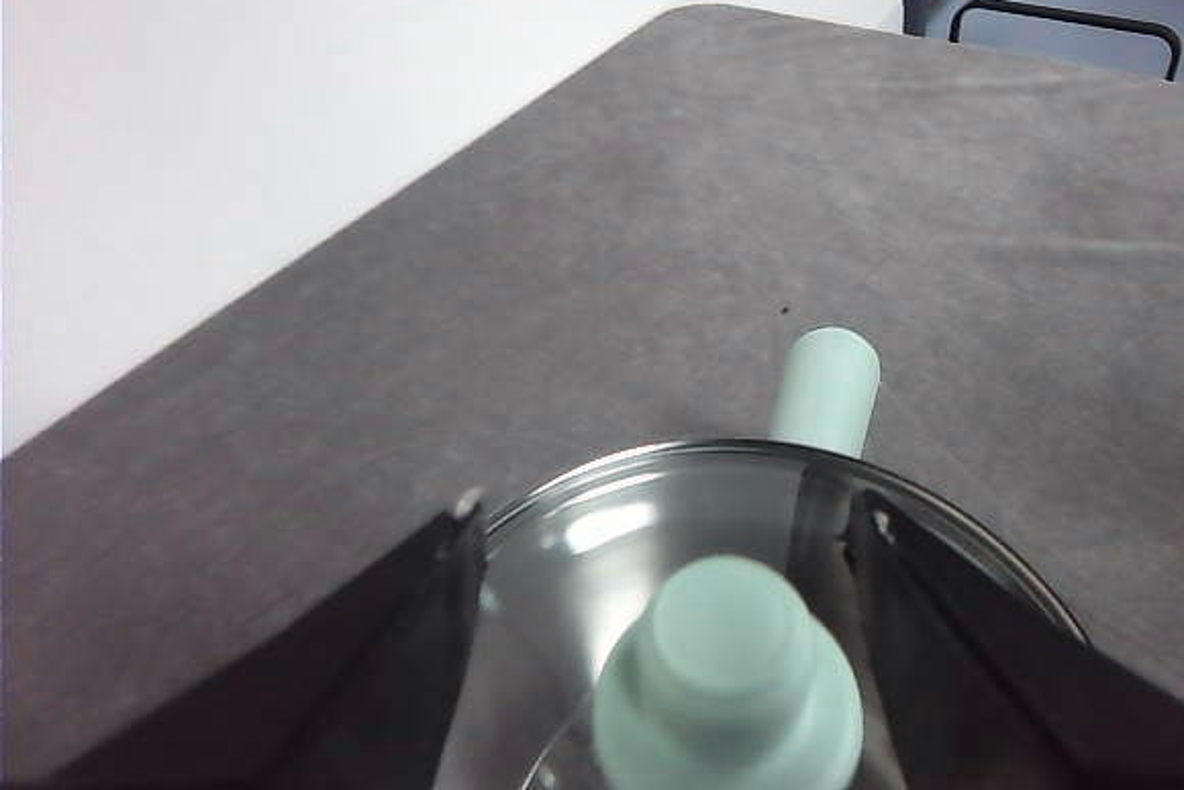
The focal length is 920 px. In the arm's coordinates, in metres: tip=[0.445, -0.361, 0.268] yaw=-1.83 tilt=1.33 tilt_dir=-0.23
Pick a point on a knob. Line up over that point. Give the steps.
Knob: pixel (729, 670)
Spot straight below the gripper: (718, 766)
Offset right in the picture ≈ 0.003 m
Offset up in the picture ≈ 0.010 m
Picture right, in the arm's axes = (cos(yaw), sin(yaw)) = (cos(-1.83), sin(-1.83)) = (-0.256, -0.967)
Picture up, in the arm's axes = (-sin(yaw), cos(yaw)) = (0.967, -0.256)
Move = offset right × picture right + offset up × picture up = 0.003 × (-0.256, -0.967) + 0.010 × (0.967, -0.256) = (0.009, -0.005) m
New position = tip + move = (0.445, -0.361) + (0.009, -0.005) = (0.454, -0.366) m
Length of the move = √(0.009² + (-0.005)²) = 0.010 m
Lined up already (within 0.02 m)? 0.010 < 0.02, so yes
